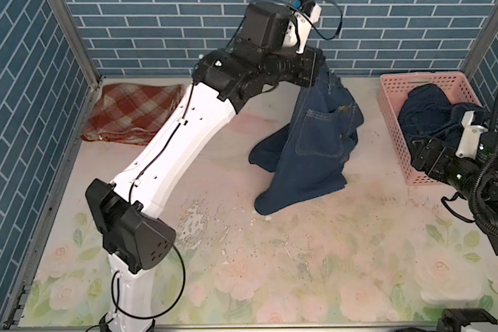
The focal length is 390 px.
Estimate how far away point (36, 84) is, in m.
0.975
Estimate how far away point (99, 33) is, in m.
1.145
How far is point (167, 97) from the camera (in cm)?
114.4
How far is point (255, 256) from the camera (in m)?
0.877
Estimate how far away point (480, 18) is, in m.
1.122
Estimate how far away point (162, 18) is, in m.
1.107
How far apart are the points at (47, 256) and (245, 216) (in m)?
0.455
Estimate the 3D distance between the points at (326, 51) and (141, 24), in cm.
55.3
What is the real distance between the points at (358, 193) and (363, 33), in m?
0.473
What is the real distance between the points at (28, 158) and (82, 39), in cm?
39.2
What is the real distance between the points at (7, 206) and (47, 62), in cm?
38.1
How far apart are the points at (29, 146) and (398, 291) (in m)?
0.911
